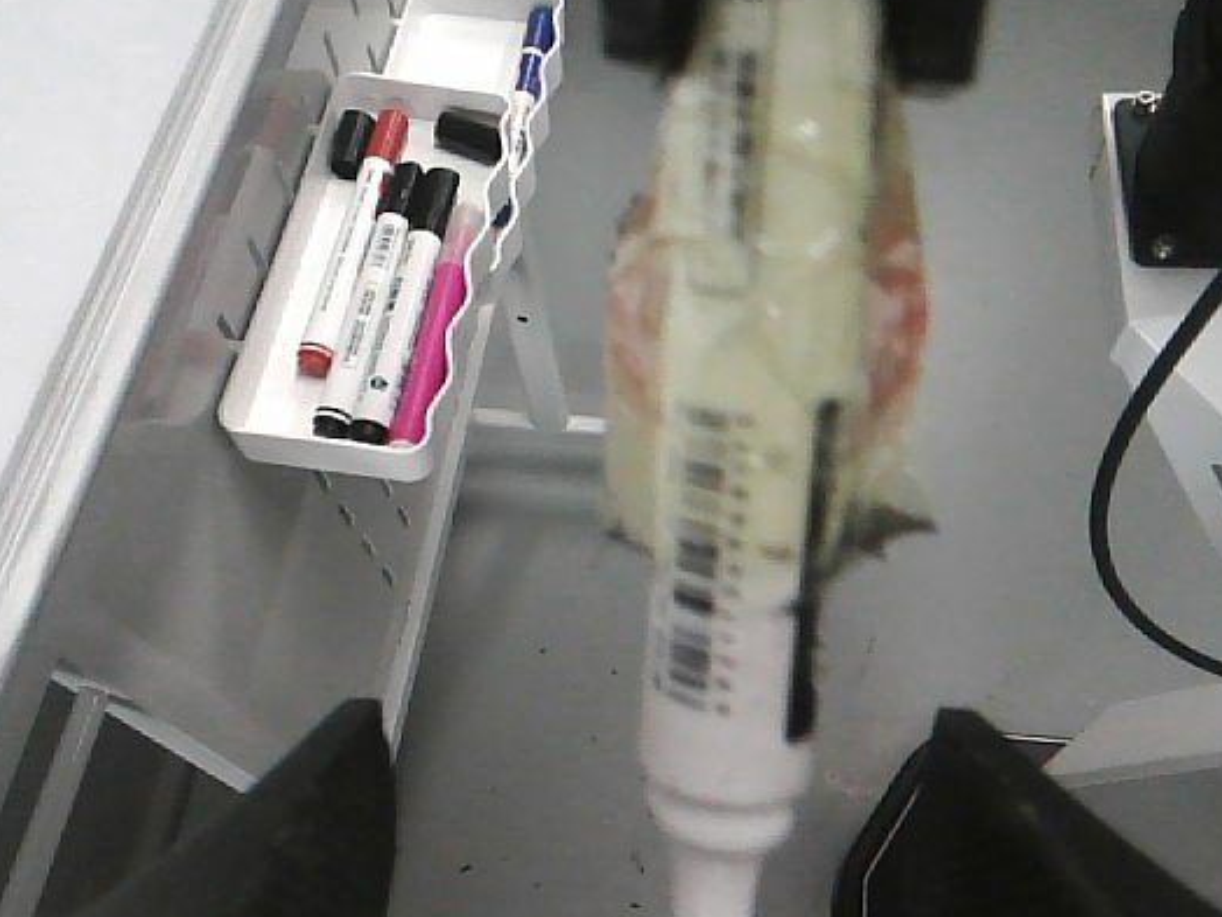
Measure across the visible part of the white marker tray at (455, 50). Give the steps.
Actual size ≈ 10.0 cm
Opposite edges: (300, 187), (510, 263)
Size in pixels = sqrt((510 - 300)^2 + (263 - 187)^2) = 223 px
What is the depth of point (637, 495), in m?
0.09
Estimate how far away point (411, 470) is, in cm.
46.1
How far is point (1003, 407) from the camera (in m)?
1.23
